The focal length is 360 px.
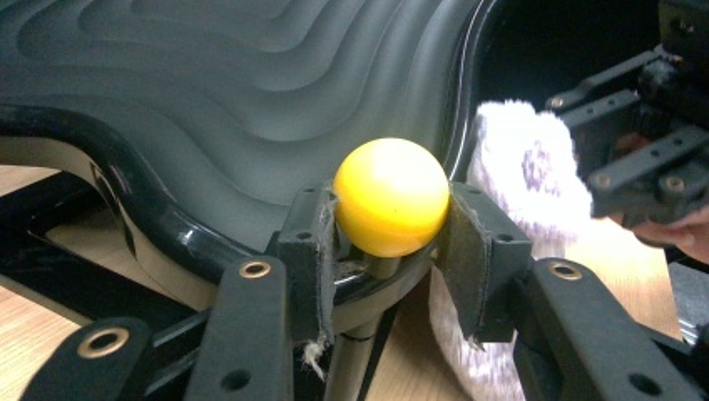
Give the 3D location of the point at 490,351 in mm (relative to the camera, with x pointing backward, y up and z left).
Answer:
(-159, -66, -60)

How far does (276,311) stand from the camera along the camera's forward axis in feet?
0.197

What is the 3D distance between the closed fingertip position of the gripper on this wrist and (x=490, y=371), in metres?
0.099

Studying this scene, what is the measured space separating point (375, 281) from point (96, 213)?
0.832 ft

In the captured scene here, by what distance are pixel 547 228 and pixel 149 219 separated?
13.6 centimetres

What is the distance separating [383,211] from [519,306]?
3.5cm

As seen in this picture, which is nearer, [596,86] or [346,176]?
[346,176]

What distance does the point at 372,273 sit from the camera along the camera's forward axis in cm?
9.8

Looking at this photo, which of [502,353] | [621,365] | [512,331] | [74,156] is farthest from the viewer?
[502,353]

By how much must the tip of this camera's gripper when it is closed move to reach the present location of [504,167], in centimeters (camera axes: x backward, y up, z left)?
(-2.8, 2.0, -4.9)

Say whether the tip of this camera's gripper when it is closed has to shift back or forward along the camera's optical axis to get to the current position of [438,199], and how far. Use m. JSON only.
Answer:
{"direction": "back", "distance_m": 0.022}

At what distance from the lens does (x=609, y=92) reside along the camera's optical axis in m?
0.173

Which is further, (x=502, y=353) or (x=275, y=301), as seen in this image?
(x=502, y=353)

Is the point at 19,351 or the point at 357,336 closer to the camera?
the point at 357,336

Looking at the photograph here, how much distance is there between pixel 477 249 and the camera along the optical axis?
0.077 meters

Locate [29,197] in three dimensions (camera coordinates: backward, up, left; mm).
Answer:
(-243, 2, 220)

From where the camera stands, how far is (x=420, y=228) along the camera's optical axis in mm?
89

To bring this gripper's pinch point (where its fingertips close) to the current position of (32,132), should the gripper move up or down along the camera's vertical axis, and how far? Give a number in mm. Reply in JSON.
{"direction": "up", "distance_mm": 31}

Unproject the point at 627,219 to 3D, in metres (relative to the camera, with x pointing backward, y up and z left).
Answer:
(-0.168, -0.009, -0.127)

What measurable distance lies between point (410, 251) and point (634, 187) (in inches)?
4.18

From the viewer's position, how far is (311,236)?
7.6 cm

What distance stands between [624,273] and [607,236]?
0.053 m

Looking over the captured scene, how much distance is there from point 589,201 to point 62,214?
31.3cm

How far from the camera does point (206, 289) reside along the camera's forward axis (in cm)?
9.1

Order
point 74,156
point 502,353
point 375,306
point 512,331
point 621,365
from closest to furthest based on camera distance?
1. point 621,365
2. point 512,331
3. point 375,306
4. point 74,156
5. point 502,353

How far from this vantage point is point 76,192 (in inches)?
10.13

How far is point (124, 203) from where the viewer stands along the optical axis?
115 millimetres
